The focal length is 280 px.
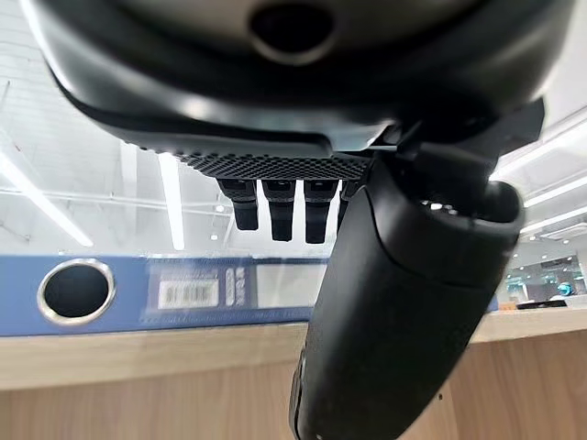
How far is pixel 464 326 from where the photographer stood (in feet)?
0.190

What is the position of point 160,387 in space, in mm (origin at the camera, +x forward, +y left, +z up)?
(145, 75, -81)

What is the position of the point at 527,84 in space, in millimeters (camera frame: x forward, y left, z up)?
(49, -39, 26)

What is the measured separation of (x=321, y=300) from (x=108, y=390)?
0.130 m

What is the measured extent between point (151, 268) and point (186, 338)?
0.038 metres

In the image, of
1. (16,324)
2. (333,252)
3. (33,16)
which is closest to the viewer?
(33,16)

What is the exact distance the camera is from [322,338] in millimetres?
74

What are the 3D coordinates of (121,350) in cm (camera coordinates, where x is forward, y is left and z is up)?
(11.7, 7.7, -5.0)

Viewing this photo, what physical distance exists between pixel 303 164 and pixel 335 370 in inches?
2.21

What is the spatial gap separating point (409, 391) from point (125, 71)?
0.285 ft

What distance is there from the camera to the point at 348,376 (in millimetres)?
67

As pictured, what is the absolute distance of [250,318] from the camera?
138 mm

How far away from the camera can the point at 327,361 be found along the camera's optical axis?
0.232 ft

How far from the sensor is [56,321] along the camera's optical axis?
0.120m

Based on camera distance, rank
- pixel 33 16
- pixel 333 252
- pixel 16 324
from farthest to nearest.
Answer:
pixel 16 324
pixel 333 252
pixel 33 16

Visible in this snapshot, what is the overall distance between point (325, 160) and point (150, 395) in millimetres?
150

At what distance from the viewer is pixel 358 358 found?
0.211 feet

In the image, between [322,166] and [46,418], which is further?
[46,418]

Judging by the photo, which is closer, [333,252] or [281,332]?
[333,252]

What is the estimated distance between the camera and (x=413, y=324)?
0.058 m

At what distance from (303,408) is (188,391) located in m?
0.098

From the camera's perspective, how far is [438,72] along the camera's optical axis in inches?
1.80

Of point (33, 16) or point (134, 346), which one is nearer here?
point (33, 16)
